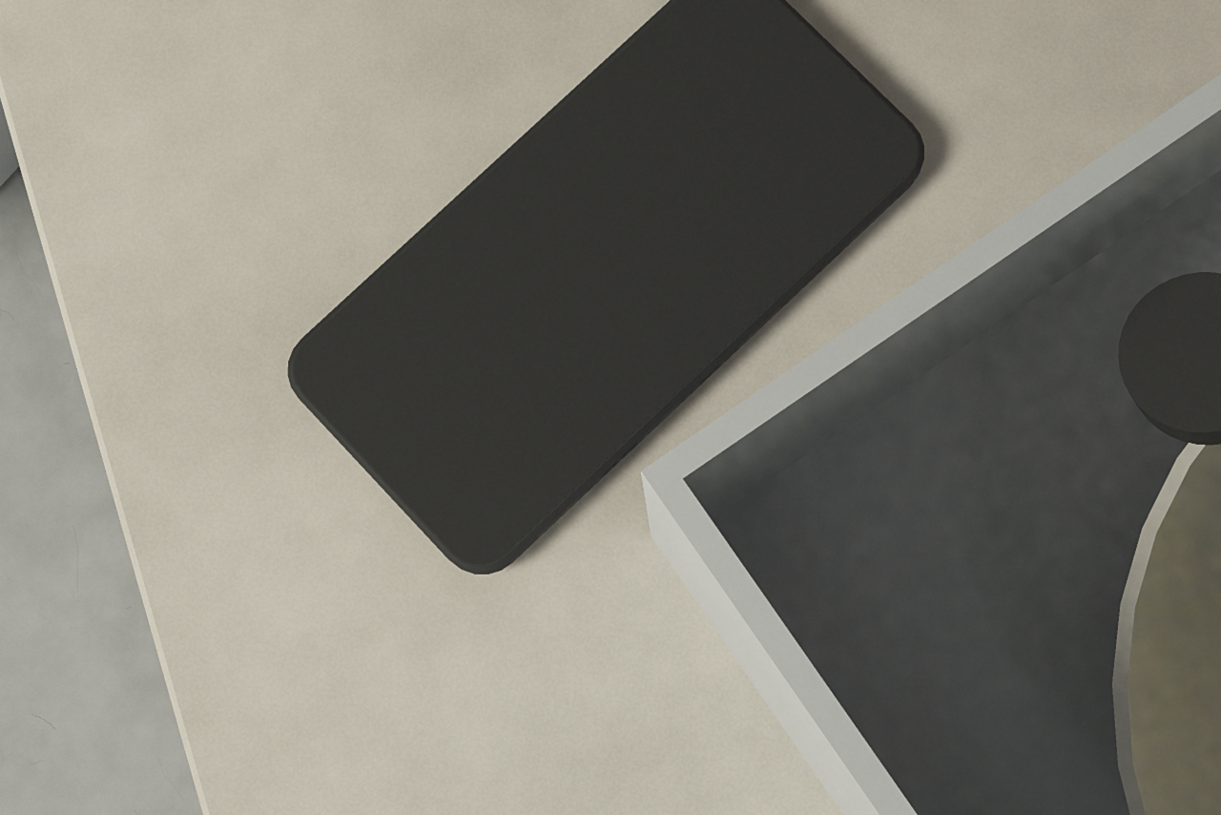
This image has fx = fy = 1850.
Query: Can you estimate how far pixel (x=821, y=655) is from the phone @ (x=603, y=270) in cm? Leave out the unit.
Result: 10.8
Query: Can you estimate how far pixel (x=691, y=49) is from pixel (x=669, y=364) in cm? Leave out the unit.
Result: 8.1
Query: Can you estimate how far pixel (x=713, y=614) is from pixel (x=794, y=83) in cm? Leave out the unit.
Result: 13.8
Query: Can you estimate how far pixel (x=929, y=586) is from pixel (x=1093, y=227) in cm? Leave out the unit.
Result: 10.1
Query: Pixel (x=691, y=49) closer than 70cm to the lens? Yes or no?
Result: Yes
